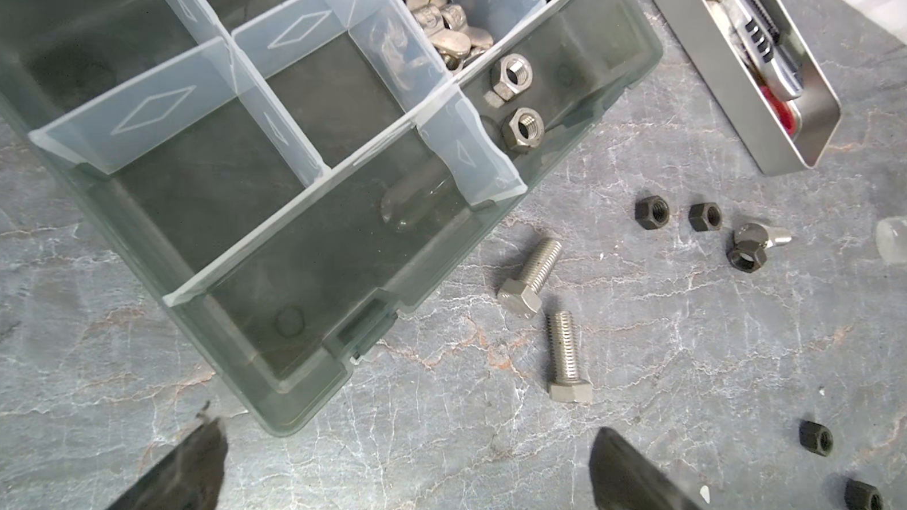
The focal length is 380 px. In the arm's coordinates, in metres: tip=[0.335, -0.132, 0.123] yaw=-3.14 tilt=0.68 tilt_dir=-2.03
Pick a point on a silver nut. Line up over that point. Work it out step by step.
Silver nut: at (511, 75)
Spot straight below the gripper: (344, 377)
Gap right in the picture ≈ 0.116 m
Gap up in the picture ≈ 0.165 m
Picture right, in the arm's axes = (cos(yaw), sin(yaw)) = (cos(-3.14), sin(-3.14)) = (-1.000, -0.002)
Picture up, in the arm's axes = (-sin(yaw), cos(yaw)) = (0.002, -1.000)
Move = gap right × picture right + gap up × picture up = 0.116 × (-1.000, -0.002) + 0.165 × (0.002, -1.000) = (-0.116, -0.165) m
Target = tip + move = (0.335, -0.132) + (-0.116, -0.165) = (0.219, -0.297) m
Distance to move = √((-0.116)² + (-0.165)²) = 0.202 m
Lined up already (within 0.02 m)? 0.202 ≥ 0.02, so no
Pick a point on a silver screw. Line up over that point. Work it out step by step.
Silver screw: at (568, 390)
Spot straight below the gripper: (344, 377)
Gap right in the picture ≈ 0.138 m
Gap up in the picture ≈ -0.022 m
Picture right, in the arm's axes = (cos(yaw), sin(yaw)) = (cos(-3.14), sin(-3.14)) = (-1.000, -0.002)
Picture up, in the arm's axes = (-sin(yaw), cos(yaw)) = (0.002, -1.000)
Move = gap right × picture right + gap up × picture up = 0.138 × (-1.000, -0.002) + (-0.022) × (0.002, -1.000) = (-0.138, 0.022) m
Target = tip + move = (0.335, -0.132) + (-0.138, 0.022) = (0.197, -0.110) m
Distance to move = √((-0.138)² + 0.022²) = 0.140 m
Lined up already (within 0.02 m)? 0.140 ≥ 0.02, so no
